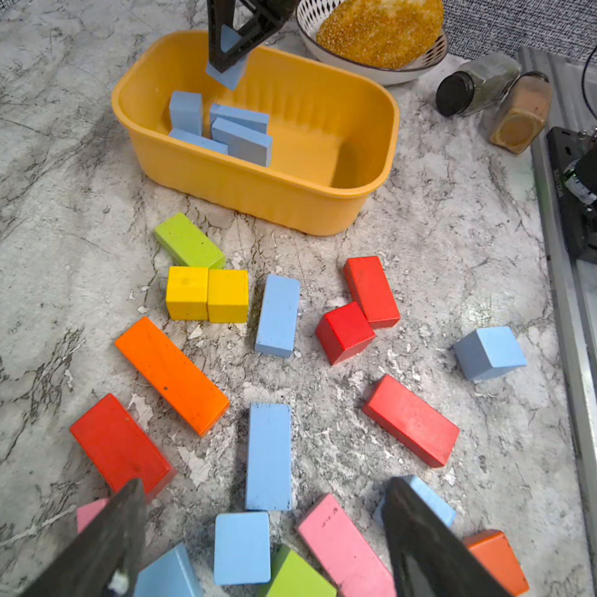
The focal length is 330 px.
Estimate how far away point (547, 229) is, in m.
0.347
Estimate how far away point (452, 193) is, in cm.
35.5
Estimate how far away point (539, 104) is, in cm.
37.6
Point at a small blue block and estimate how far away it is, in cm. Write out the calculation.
Location: (240, 548)
Edge pixels: (214, 548), (270, 548)
Size in pixels = 270 − 214 = 56 px
True size ≈ 2.9 cm
Depth = focal length × true size / size in pixels = 330 × 2.9 / 56 = 17.1 cm
